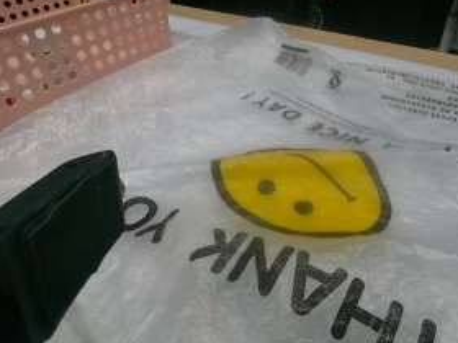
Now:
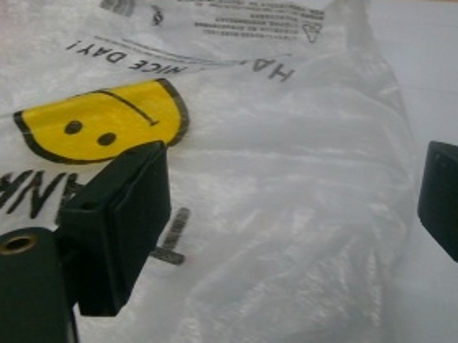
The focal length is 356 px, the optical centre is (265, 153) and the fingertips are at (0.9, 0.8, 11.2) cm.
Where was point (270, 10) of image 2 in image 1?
out of view
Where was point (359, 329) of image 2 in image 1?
out of view
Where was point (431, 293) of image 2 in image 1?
out of view
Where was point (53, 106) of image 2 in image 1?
[249, 162]
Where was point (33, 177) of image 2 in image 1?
[249, 242]
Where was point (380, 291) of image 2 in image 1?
out of view
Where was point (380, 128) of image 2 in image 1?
out of view
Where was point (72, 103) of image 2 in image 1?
[270, 162]
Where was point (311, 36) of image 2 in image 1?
out of view
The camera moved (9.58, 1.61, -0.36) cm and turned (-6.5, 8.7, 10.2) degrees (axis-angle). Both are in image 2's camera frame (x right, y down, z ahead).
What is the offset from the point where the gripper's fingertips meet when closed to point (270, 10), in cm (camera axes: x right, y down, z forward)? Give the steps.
In image 1: out of view, so can't triangulate
Depth by eye: about 29.9 cm
Right of the camera = (x - centre x) * depth / focal length = (270 - 265) * 29.9 / 356 = 0.4 cm
Down from the camera = (y - centre y) * depth / focal length = (10 - 153) * 29.9 / 356 = -12.0 cm
Offset = (right, down, depth) - fingertips = (0.4, -12.0, 29.9) - (0.9, 0.8, 11.2) = (-0.5, -12.8, 18.7) cm
Between the fingers? no
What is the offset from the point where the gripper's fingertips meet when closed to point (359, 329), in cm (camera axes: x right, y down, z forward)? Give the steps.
In image 1: out of view, so can't triangulate
Depth by eye: about 14.0 cm
Right of the camera = (x - centre x) * depth / focal length = (359 - 265) * 14.0 / 356 = 3.7 cm
Down from the camera = (y - centre y) * depth / focal length = (329 - 153) * 14.0 / 356 = 6.9 cm
Offset = (right, down, depth) - fingertips = (3.7, 6.9, 14.0) - (0.9, 0.8, 11.2) = (2.8, 6.1, 2.8) cm
Between the fingers? no
